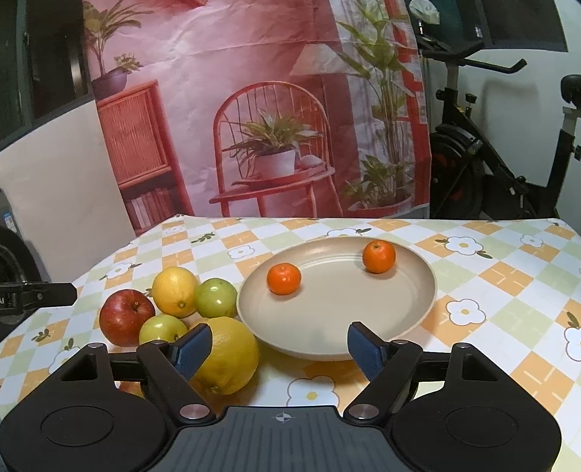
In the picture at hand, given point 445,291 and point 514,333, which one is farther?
point 445,291

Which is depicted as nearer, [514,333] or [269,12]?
[514,333]

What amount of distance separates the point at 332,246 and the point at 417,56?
3.724ft

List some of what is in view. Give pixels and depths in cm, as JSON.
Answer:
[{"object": "checked tablecloth", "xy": [505, 284], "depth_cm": 25.1}, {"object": "plate", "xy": [416, 321], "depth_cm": 20.4}]

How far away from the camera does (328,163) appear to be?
1.03 m

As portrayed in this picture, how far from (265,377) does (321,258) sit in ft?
0.58

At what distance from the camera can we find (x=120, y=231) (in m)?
1.11

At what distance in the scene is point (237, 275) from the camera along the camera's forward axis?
0.37 metres

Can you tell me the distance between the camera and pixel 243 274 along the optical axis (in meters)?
0.37

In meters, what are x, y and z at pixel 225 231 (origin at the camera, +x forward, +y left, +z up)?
(0.531, 0.122, 0.008)

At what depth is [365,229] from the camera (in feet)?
1.45

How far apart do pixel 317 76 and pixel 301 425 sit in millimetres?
1050

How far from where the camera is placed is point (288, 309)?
286 mm

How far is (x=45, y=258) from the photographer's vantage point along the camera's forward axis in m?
0.99

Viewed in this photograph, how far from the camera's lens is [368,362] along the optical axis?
3.91 inches

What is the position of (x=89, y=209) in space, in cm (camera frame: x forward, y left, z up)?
(103.2, 87.1, 13.6)

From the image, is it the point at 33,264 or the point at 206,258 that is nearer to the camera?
the point at 206,258

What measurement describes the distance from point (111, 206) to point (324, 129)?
3.032ft
